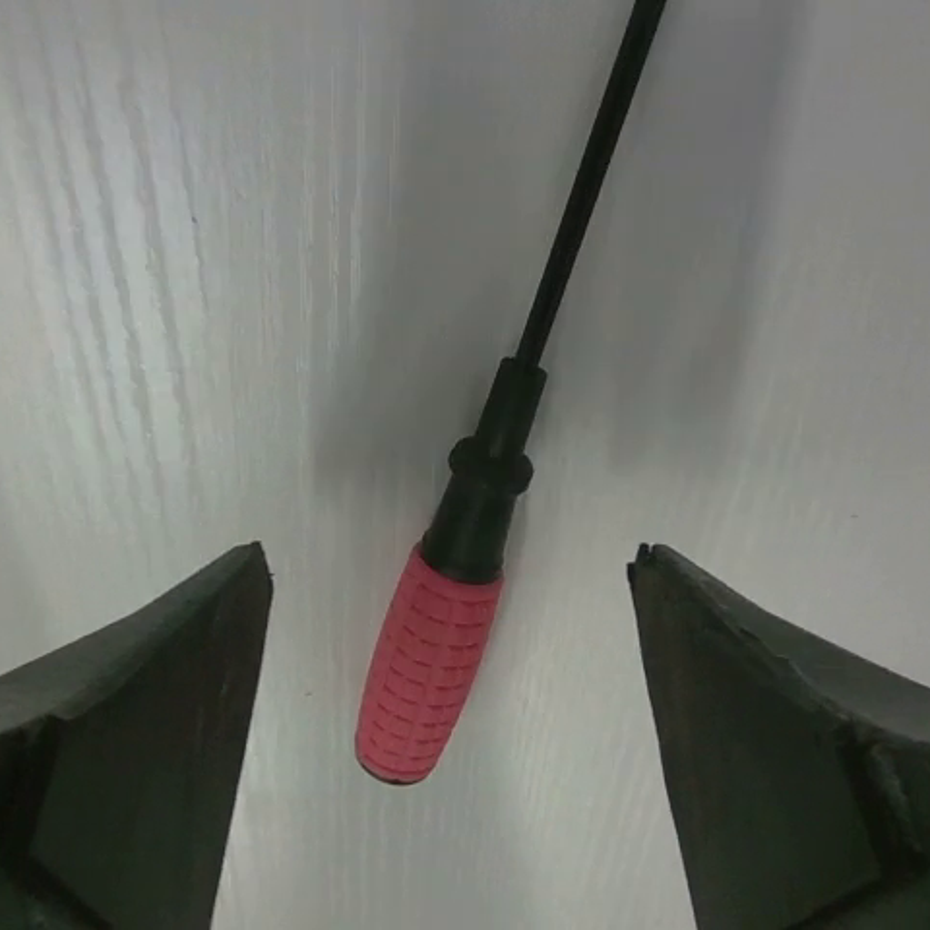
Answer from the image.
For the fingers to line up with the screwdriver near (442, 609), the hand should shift 0.2 centimetres to the left.
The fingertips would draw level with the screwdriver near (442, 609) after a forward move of 0.5 centimetres.
